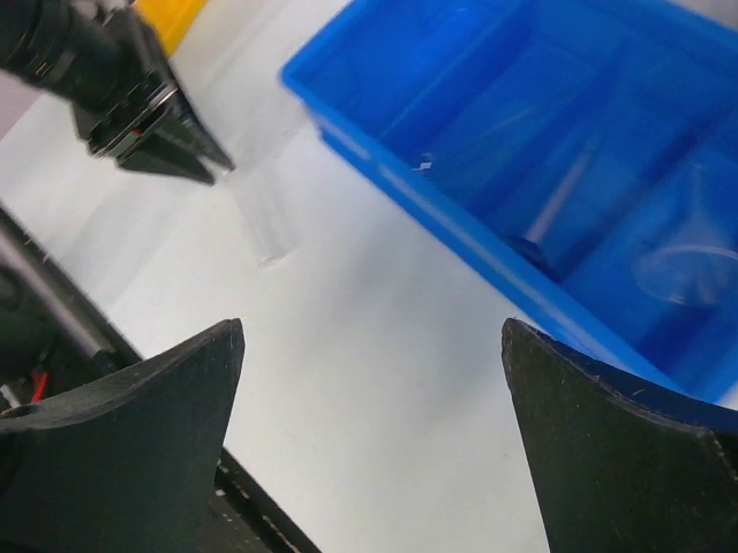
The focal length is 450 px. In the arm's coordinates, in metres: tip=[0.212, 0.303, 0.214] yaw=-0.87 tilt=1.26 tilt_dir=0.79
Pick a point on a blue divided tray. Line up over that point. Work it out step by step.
Blue divided tray: at (557, 135)
Spot straight below the gripper: (441, 394)
Error right in the picture ≈ 0.100 m
Error up in the picture ≈ 0.180 m
Picture right, in the arm's axes = (cos(yaw), sin(yaw)) = (cos(-0.87), sin(-0.87)) = (0.645, -0.764)
Picture up, in the arm's axes = (-sin(yaw), cos(yaw)) = (0.764, 0.645)
Move = error right × picture right + error up × picture up = 0.100 × (0.645, -0.764) + 0.180 × (0.764, 0.645) = (0.202, 0.040) m
New position = tip + move = (0.212, 0.303) + (0.202, 0.040) = (0.414, 0.343) m
Distance to move = √(0.202² + 0.040²) = 0.206 m
Lined up to begin with (within 0.02 m)? 0.206 ≥ 0.02, so no
